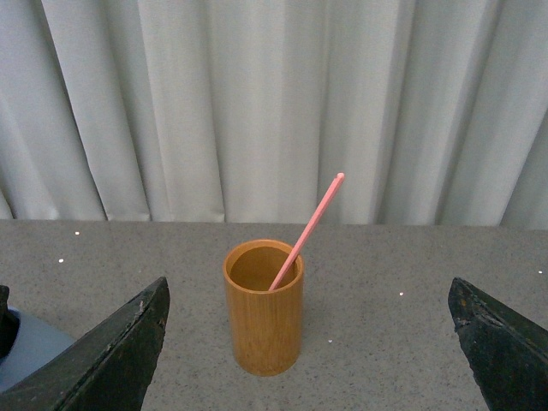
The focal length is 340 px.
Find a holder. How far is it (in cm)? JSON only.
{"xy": [264, 312], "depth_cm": 32.6}
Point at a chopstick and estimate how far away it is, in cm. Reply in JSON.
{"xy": [308, 229], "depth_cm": 34.0}
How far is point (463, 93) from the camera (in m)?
0.52
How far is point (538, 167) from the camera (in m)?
0.61
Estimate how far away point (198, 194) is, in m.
0.61
